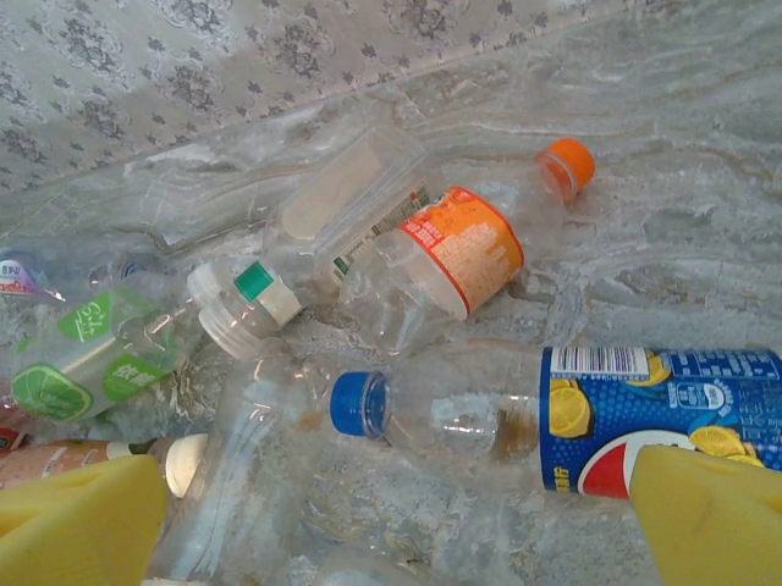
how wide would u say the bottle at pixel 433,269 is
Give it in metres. 0.052 m
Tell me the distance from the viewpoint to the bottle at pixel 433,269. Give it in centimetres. 22.6 cm
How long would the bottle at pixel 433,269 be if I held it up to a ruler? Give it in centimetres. 15.5 cm
